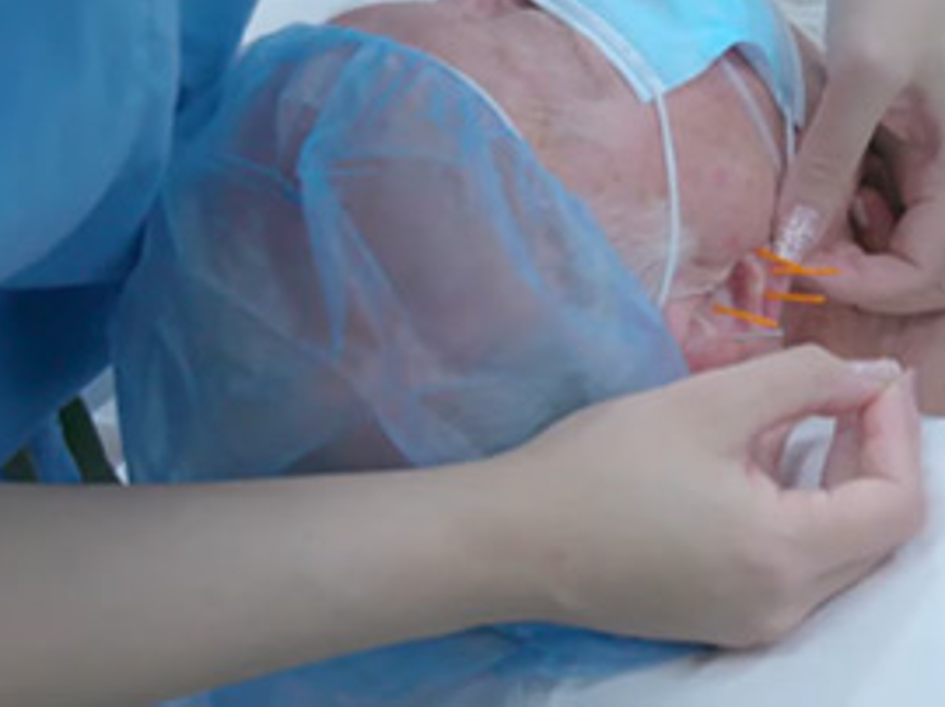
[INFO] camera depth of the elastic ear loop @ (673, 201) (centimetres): 64
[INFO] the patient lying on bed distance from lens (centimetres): 66
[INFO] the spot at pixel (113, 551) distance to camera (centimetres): 51
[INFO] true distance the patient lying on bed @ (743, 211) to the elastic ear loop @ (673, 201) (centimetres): 4
